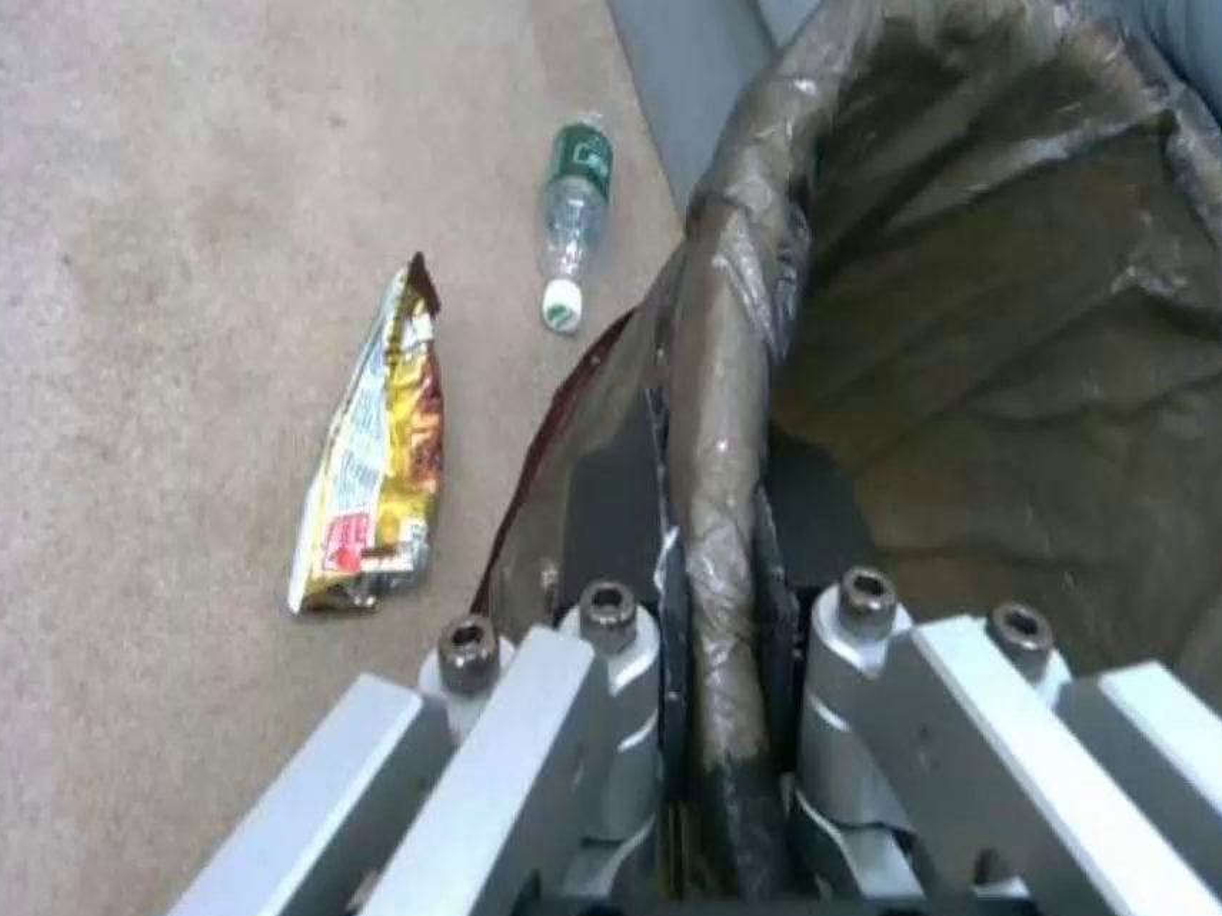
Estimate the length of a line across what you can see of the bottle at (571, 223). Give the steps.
True span: about 5.3 cm
Endpoints: (542, 218), (602, 230)
Span in the image = sqrt((602 - 542)^2 + (230 - 218)^2) = 61 px
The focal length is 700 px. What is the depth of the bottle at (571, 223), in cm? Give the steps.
Distance from the camera = focal length * true span / span in the image = 700 * 5.3 / 61 = 60.8 cm
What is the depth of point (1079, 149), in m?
0.20
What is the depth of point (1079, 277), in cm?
21.4
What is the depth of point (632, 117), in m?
0.77
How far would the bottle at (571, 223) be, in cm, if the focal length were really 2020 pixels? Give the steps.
Distance from the camera = focal length * true span / span in the image = 2020 * 5.3 / 61 = 175.5 cm
